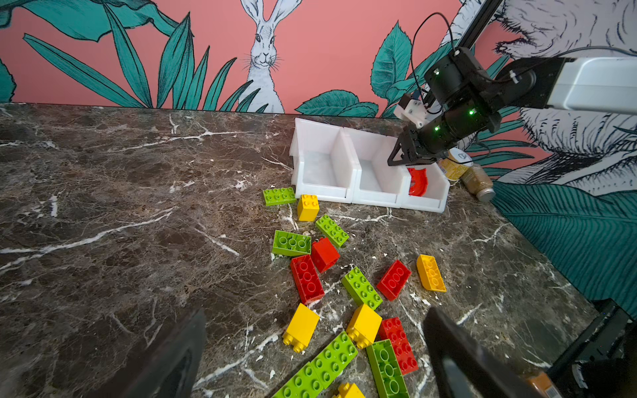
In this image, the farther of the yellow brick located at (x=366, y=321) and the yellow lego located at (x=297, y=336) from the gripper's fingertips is the yellow brick.
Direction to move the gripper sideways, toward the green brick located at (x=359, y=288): right.
